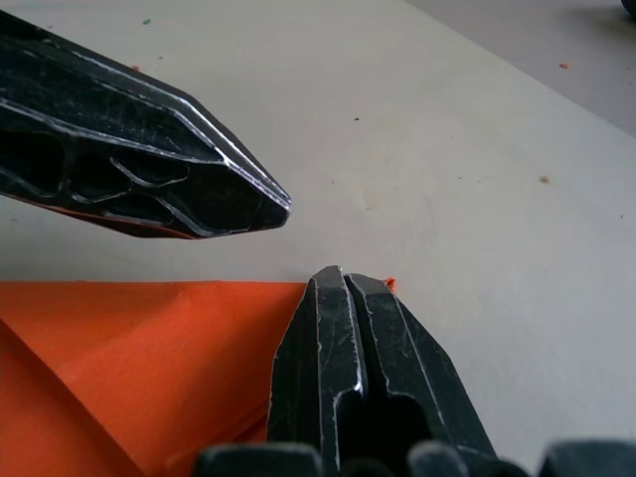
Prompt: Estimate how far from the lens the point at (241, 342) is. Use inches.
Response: 3.6 in

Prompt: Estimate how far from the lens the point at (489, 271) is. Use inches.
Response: 4.5 in

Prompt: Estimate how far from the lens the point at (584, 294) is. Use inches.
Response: 4.5 in

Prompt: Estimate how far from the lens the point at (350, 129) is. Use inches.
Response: 5.9 in

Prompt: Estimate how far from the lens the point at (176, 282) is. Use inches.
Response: 3.9 in

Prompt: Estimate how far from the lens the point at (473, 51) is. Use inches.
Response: 7.7 in

